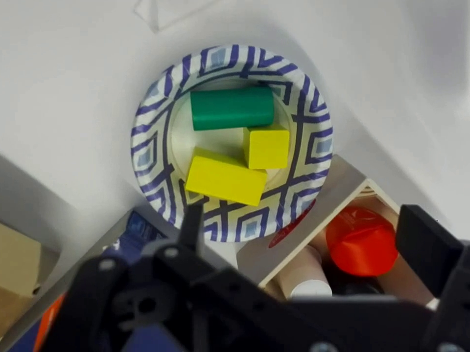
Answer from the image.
> Quick question, how long is the green cylinder? In centimeters, please. Just the number.
6
> How far does the longer yellow block at pixel (x=226, y=179) extend at its longest? In centimeters, please. Just the number.
6
> Need depth of the longer yellow block at pixel (x=226, y=179) from the camera. In centimeters, please. Just the number.
28
> How far back from the lens is the plate? In centimeters, please. Just the number.
25
> Is the width of the square yellow block at pixel (x=268, y=148) above 5 centimetres? (Y/N)
N
> Check whether the width of the longer yellow block at pixel (x=226, y=179) is under 1.5 centimetres. (Y/N)
N
> What does the green cylinder measure across? In centimeters, please. Just the number.
3
> What depth does the camera see the green cylinder at? In centimeters, please. Just the number.
26
